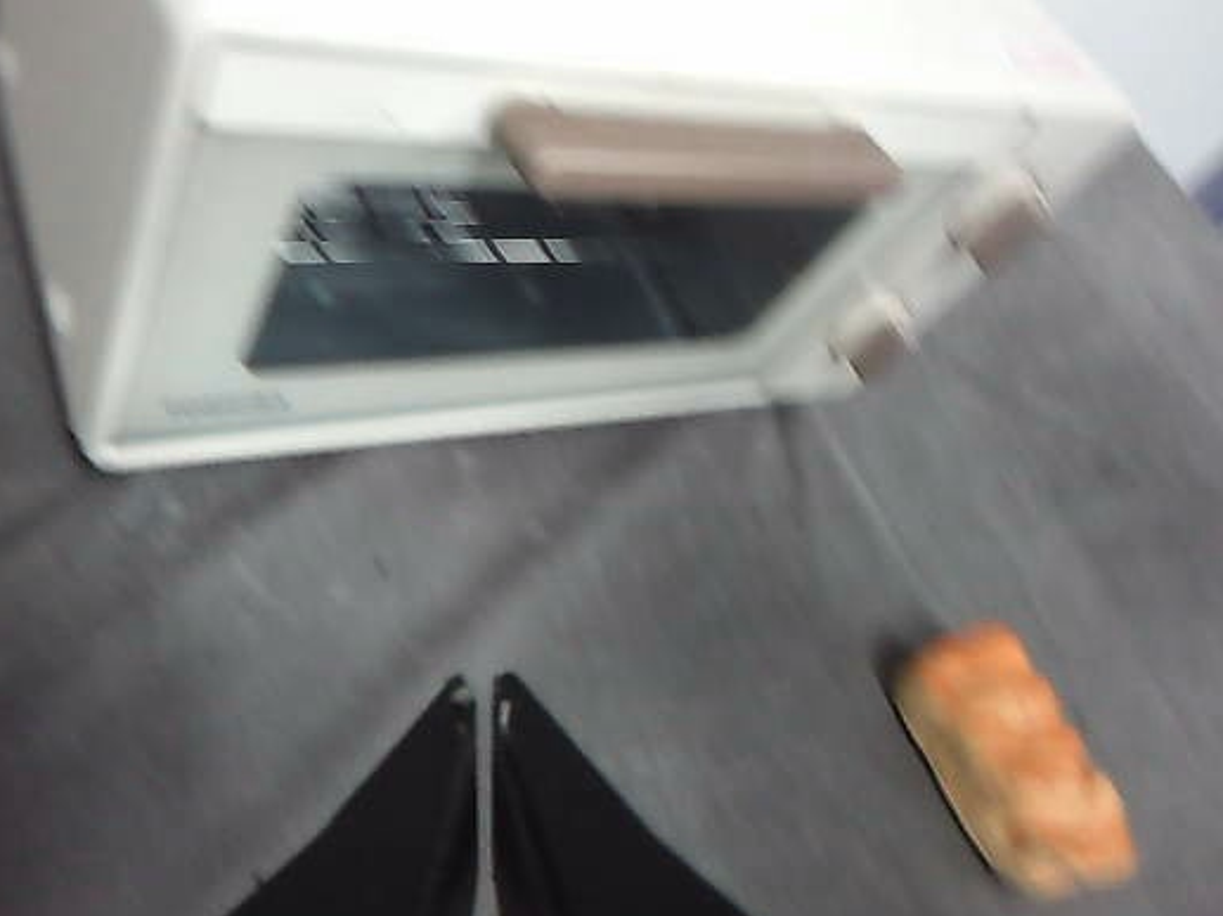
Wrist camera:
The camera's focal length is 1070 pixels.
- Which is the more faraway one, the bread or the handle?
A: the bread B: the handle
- A: the bread
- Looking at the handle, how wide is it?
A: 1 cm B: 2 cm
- B: 2 cm
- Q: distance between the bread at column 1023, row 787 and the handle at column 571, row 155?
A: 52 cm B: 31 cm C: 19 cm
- B: 31 cm
